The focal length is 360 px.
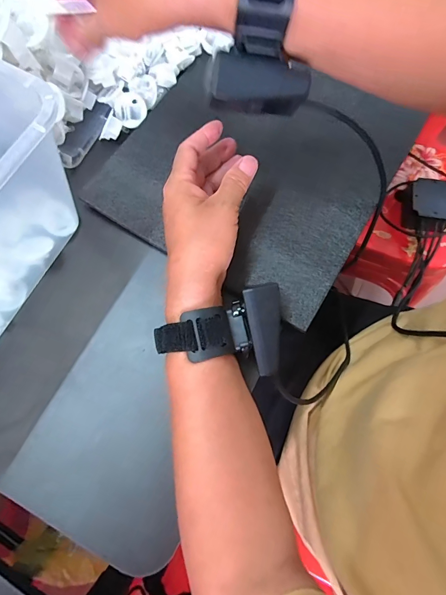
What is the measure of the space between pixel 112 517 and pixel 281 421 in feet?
0.653

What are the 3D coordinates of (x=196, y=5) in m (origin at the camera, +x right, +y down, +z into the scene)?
(-0.017, -0.188, 0.228)

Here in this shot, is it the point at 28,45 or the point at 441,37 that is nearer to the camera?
the point at 441,37

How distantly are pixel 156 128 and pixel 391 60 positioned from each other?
9.12 inches

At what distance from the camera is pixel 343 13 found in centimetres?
22.9

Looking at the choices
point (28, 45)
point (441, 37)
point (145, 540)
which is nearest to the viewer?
point (441, 37)

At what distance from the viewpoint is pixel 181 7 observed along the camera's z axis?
9.06 inches

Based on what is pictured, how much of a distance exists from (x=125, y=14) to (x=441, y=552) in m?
0.365

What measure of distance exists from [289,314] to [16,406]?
24.3 centimetres

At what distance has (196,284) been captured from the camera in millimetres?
254

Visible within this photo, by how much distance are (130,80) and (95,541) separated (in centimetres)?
42.1

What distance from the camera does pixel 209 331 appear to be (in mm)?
246

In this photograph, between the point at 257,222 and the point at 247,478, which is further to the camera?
the point at 257,222

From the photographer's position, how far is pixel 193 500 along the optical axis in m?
0.224

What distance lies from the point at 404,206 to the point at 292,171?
42.8 centimetres

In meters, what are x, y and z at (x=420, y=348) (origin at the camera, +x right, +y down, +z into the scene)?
(0.195, 0.050, 0.352)

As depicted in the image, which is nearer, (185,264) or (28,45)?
(185,264)

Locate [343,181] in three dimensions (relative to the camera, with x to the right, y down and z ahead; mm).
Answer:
(117, -113, 346)

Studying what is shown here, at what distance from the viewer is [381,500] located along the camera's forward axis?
219mm

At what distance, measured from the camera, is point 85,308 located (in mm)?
324

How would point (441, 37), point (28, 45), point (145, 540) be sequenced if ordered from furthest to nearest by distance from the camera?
point (28, 45) → point (145, 540) → point (441, 37)

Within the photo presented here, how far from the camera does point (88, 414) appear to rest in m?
0.293

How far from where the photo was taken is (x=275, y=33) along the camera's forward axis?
0.774ft
